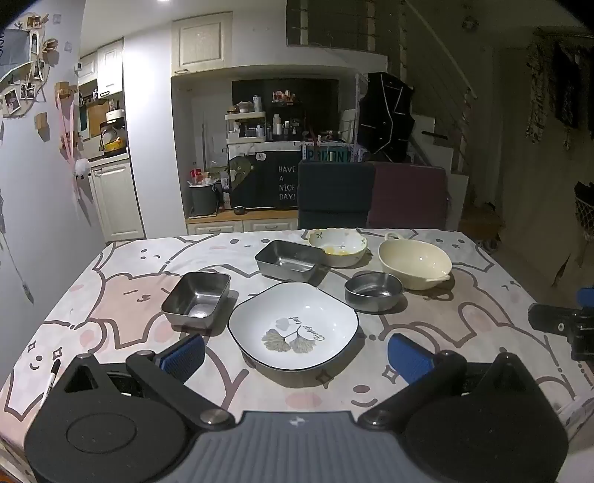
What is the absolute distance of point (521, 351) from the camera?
1.267 ft

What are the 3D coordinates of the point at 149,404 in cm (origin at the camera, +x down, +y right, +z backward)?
(3.4, -3.8, -5.8)

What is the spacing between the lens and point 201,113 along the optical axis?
217.4cm

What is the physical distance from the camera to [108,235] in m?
2.271

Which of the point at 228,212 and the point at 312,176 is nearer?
the point at 312,176

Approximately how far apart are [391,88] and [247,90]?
1237mm

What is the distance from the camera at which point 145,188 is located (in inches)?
80.68

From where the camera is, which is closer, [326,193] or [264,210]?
[326,193]

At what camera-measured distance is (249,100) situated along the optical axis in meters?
2.125

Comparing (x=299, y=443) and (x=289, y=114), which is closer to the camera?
(x=299, y=443)

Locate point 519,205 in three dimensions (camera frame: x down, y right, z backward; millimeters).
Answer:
(-698, 2391, -2190)

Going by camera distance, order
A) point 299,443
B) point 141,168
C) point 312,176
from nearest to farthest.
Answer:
point 299,443 < point 312,176 < point 141,168

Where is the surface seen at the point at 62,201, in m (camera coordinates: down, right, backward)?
(-0.282, -0.943, -0.796)

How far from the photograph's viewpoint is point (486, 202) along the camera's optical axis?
2684 mm

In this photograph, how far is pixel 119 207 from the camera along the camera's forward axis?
2133 millimetres

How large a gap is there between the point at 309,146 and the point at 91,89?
2.290 meters

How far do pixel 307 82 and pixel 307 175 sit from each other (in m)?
1.443

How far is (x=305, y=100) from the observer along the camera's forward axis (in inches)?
85.10

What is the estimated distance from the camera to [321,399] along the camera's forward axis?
34.7 cm

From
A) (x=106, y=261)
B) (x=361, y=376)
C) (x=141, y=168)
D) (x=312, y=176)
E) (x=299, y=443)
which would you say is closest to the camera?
(x=299, y=443)

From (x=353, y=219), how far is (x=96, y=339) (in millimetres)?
1299

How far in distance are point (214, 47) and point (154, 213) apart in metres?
1.485

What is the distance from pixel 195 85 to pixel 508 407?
279.5 cm
